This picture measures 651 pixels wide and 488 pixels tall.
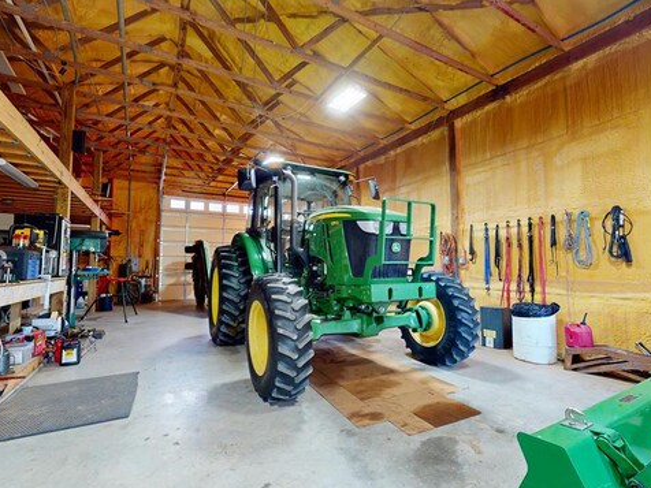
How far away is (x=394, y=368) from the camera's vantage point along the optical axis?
128 inches

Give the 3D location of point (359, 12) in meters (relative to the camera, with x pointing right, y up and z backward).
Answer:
(0.37, 2.52, -3.64)

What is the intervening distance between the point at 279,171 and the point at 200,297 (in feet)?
20.0

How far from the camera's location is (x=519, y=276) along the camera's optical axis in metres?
4.18

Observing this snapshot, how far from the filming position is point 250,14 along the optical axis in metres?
4.86

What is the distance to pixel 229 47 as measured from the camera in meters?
5.78

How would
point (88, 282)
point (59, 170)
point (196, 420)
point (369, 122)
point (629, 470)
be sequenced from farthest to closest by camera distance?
point (88, 282), point (369, 122), point (59, 170), point (196, 420), point (629, 470)

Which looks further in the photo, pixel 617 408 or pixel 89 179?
pixel 89 179

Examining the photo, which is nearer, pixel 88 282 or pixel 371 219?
pixel 371 219

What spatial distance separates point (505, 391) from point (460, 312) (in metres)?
0.75

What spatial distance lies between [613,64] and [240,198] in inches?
407

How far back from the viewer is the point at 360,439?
192 cm

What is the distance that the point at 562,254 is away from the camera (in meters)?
3.76

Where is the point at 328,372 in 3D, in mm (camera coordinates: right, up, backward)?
(40, -1216, -3160)

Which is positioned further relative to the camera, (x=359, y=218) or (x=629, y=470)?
(x=359, y=218)

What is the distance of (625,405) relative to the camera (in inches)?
42.1

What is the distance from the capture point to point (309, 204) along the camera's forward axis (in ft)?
13.5

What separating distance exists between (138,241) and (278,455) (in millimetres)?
10481

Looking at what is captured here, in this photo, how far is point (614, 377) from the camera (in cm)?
293

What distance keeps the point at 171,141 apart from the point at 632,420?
11.0 m

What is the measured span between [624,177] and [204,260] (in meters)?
6.95

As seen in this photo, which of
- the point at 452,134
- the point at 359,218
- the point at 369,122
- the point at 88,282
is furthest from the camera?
the point at 88,282

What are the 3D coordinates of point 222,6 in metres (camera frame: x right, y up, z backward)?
(-1.45, 3.36, -4.81)
